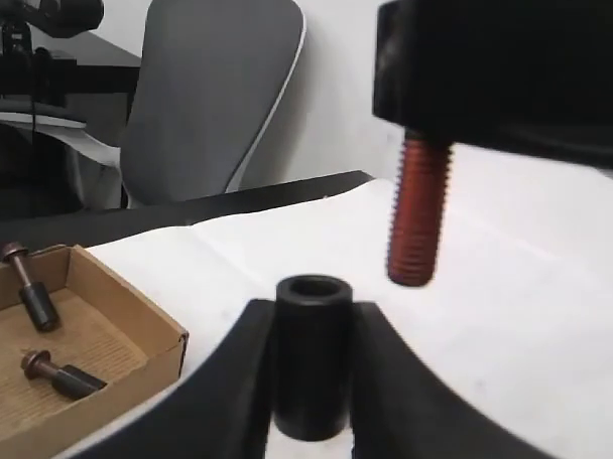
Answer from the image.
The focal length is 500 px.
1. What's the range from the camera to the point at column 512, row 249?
681 mm
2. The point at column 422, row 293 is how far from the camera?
541 mm
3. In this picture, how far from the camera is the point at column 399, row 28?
74 mm
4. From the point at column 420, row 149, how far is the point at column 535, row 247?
666 mm
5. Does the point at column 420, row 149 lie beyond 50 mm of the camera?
yes
